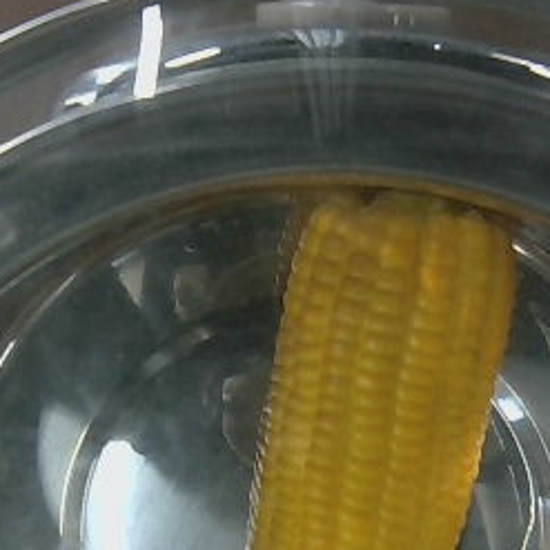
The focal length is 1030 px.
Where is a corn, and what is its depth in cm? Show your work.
Position in the image: (397, 308)
Opposite edges: (272, 391), (483, 427)
Size in the image = √((483 − 272)² + (427 − 391)²) = 214 px
Actual size ≈ 4.7 cm
Distance from the camera = focal length × actual size / size in the image = 1030 × 4.7 / 214 = 22.6 cm
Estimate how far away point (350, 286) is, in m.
0.213
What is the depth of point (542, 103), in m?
0.189
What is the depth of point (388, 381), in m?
0.215
